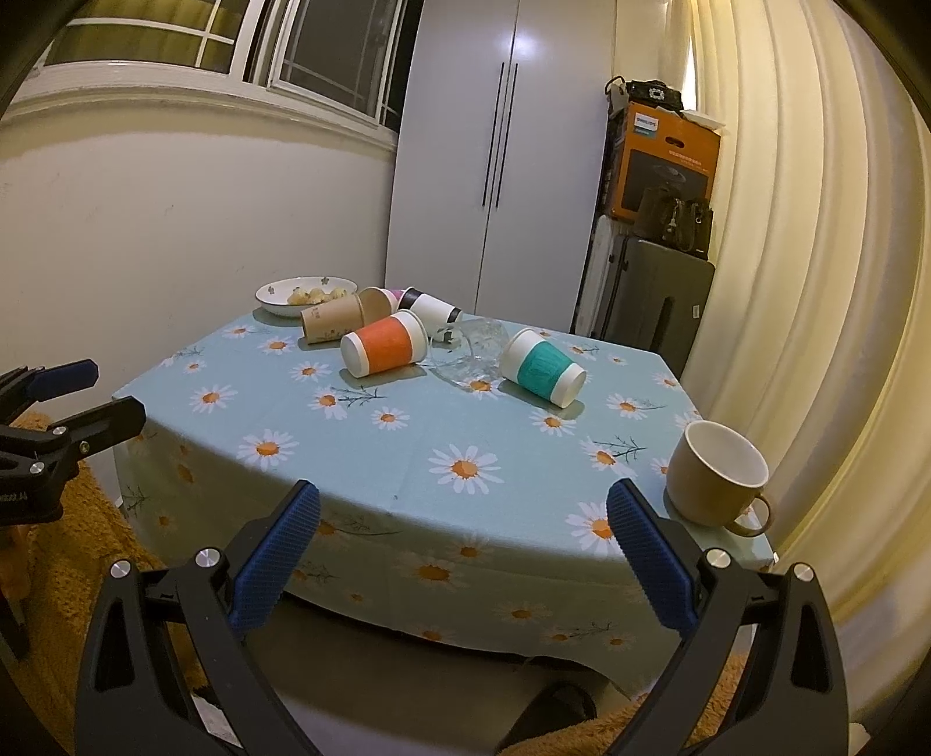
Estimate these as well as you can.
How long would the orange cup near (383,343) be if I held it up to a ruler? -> 10.6 cm
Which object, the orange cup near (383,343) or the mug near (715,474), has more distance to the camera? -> The orange cup
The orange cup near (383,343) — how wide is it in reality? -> 6.2 cm
